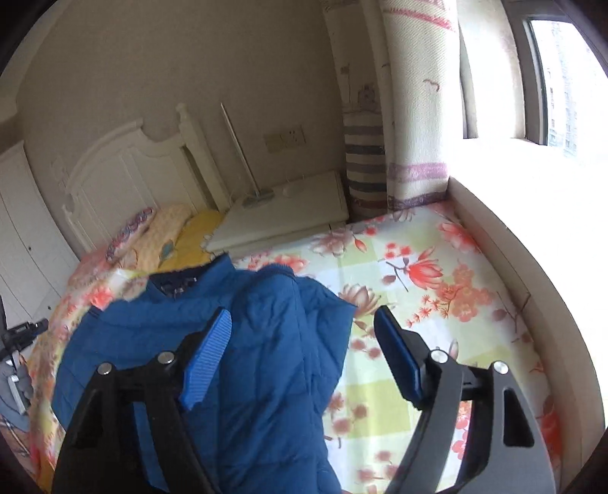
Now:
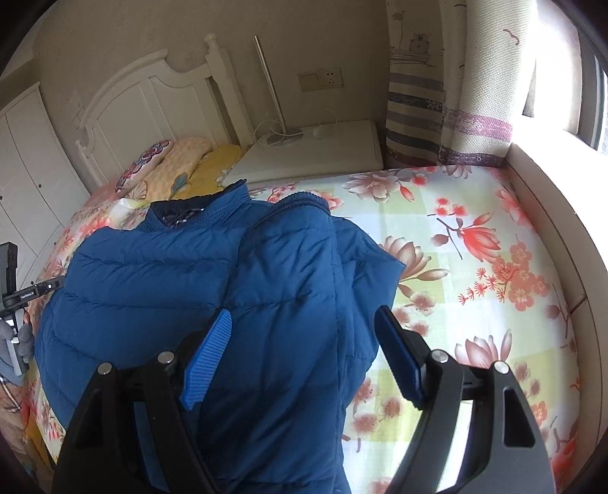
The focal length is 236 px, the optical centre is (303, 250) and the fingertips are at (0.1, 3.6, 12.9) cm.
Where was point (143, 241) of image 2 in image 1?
[154, 311]
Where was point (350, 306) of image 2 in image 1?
[314, 341]
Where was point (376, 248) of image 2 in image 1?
[333, 297]
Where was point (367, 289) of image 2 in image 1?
[326, 328]
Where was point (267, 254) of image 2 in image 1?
[250, 312]
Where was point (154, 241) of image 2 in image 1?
[163, 310]
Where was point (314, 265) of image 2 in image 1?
[283, 316]
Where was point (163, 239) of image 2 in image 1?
[171, 308]
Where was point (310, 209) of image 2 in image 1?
[279, 277]
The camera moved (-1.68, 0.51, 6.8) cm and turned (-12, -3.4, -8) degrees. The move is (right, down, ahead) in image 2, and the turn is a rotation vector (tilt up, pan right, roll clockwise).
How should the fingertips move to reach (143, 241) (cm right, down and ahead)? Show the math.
In image 1: (154, 311)
Lens distortion: too large to triangulate
Depth by eye ≈ 17.9 cm
Right of the camera ≈ -14.6 cm
Down from the camera ≈ -0.7 cm
From the fingertips = (right, down, depth) - fingertips = (-14.6, -0.7, 17.9) - (0.1, 3.6, 12.9) = (-14.7, -4.3, 5.0) cm
Between the fingers? no
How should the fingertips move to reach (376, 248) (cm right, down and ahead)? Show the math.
In image 1: (333, 297)
Lens distortion: small
Corrected for the turn = (333, 297) rotated by (12, 3.4, 8) degrees = (343, 252)
Parallax in x = 343 - 376 = -33 px
Pixels from centre = 343 - 303 = 40 px
Depth = (focal length × move right - pixels from centre × move ahead) / parallax = (236 × (-1.68) - 40 × 6.8) / (-33) = (-396.48 - 272) / (-33) = -668.48 / (-33) = 20.3 cm
Right of the camera ≈ 6.5 cm
Down from the camera ≈ -0.2 cm
From the fingertips = (right, down, depth) - fingertips = (6.5, -0.2, 20.3) - (0.1, 3.6, 12.9) = (6.4, -3.8, 7.4) cm
Between the fingers? no
